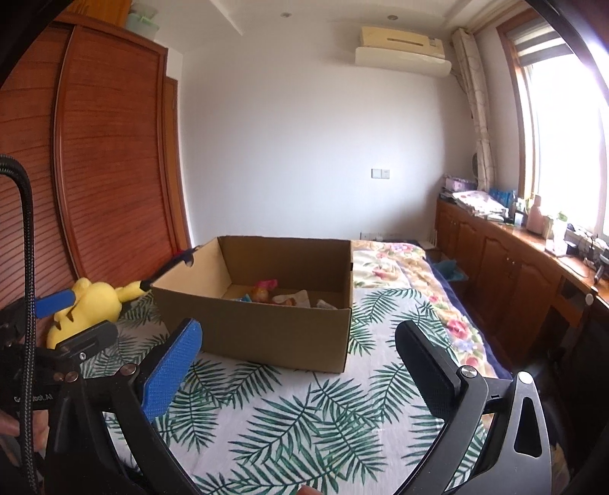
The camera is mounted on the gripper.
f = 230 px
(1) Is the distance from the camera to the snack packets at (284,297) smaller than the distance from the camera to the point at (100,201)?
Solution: Yes
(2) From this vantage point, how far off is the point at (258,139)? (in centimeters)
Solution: 195 cm
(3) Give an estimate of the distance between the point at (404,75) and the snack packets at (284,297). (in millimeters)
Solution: 2239 mm
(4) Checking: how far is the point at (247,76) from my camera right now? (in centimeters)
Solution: 170 cm
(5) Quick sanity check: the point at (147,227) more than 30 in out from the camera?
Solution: Yes
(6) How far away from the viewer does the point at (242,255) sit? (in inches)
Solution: 21 in
